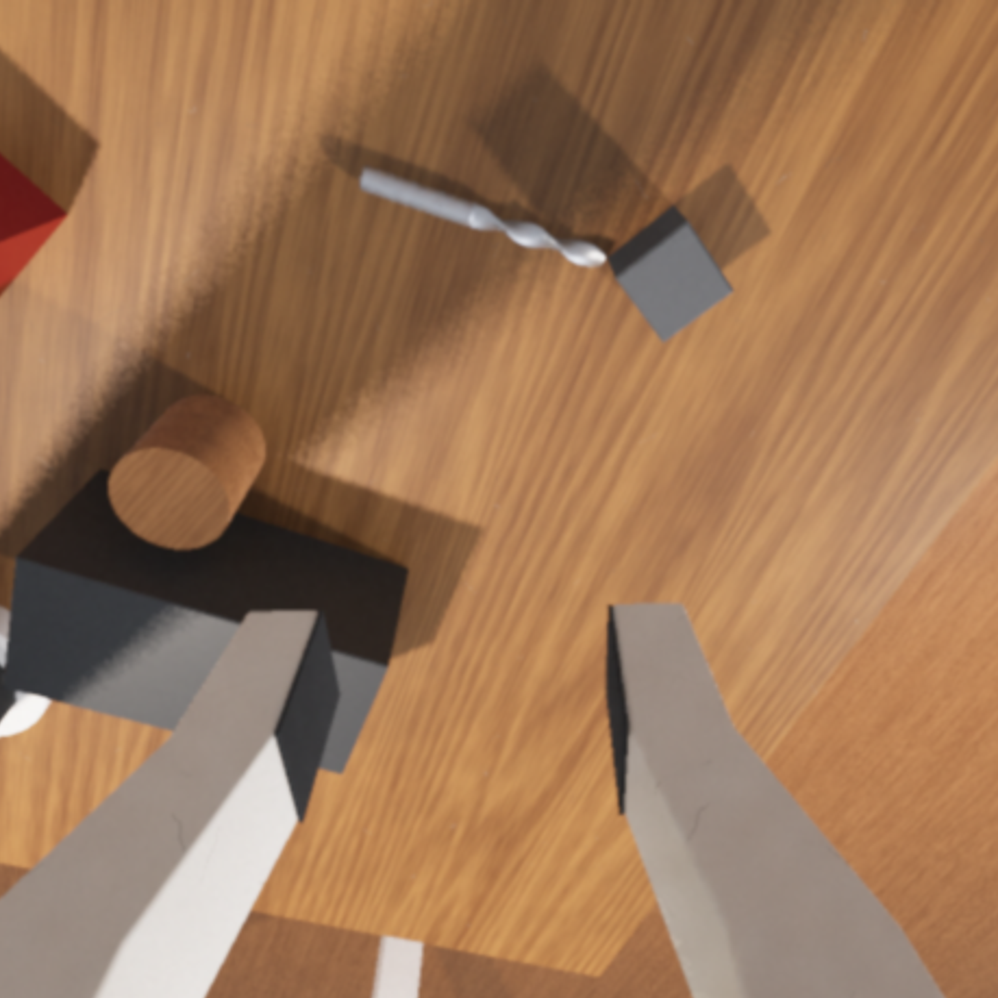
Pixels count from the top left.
Along the tool axis, the cylinder sits beyond the tool tip by 21.5 cm.
Looking down the gripper's axis, the fingertips are behind the block near x=668, y=275 by 23.9 cm.
The arm brings its fingertips to the spot at x=575, y=3 by translating the gripper 2.5 cm to the right, 7.9 cm up and 27.4 cm forward.
Measured from the fingertips, the drill bit is 26.5 cm away.
From the end effector fingertips to the box near x=181, y=612 it is 28.0 cm.
The left/right gap between the gripper fingers and the block near x=668, y=275 measures 6.3 cm to the right.
